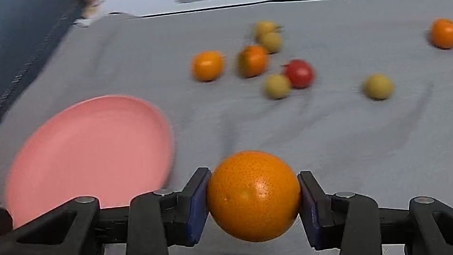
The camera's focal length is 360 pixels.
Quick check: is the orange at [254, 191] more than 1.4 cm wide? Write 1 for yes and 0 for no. 1
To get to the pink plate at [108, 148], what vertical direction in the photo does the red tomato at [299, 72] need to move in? down
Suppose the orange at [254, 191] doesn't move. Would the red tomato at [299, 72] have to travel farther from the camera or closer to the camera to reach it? closer
